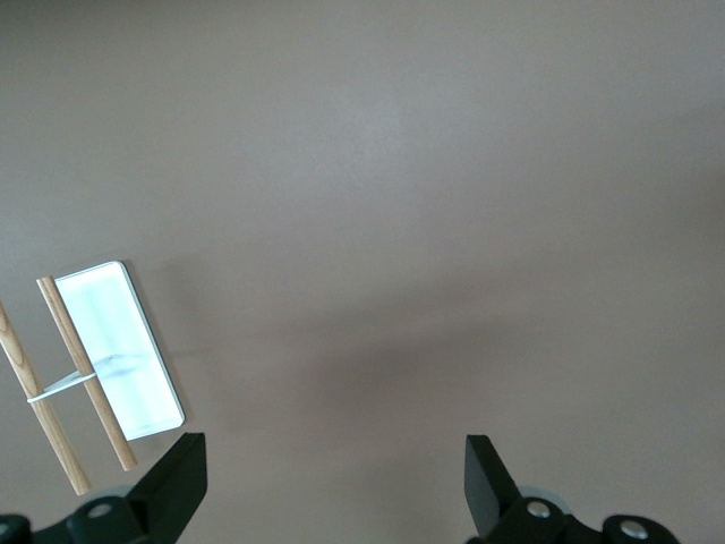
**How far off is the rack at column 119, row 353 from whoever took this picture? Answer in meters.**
0.588

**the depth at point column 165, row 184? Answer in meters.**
0.549

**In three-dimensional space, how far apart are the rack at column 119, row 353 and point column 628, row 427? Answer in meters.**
0.684

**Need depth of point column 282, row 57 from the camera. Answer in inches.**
20.3

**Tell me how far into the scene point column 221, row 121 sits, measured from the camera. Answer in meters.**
0.532

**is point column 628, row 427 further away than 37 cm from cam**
Yes

